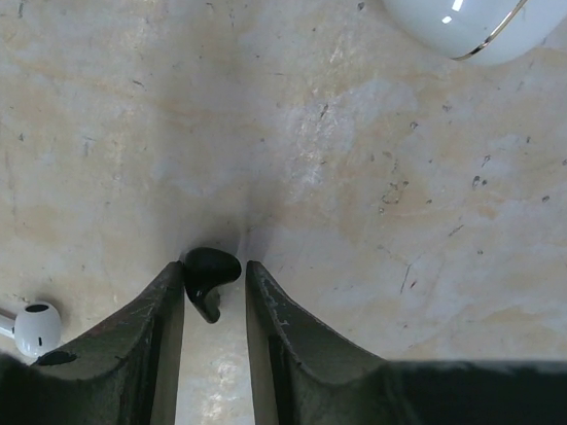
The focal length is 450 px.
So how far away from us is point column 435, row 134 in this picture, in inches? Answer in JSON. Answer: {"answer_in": 5.5}
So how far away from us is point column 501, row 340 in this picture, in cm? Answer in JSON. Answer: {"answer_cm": 18.0}
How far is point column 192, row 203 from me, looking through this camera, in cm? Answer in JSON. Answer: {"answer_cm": 13.9}
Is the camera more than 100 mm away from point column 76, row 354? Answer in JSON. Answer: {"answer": false}
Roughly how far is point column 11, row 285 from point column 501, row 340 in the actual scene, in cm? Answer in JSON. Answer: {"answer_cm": 18.1}
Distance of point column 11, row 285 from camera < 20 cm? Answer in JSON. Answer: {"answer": true}
